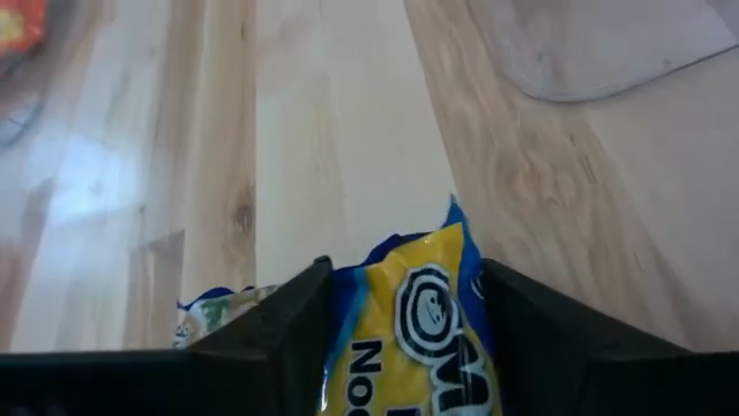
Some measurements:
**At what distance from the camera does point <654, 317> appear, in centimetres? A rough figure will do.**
10 cm

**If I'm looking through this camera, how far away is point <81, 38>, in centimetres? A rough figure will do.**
29 cm

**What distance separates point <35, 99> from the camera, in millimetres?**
291 mm

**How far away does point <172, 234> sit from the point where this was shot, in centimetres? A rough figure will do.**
18 cm

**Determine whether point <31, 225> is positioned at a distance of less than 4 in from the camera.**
no

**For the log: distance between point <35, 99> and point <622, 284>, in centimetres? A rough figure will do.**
40 cm

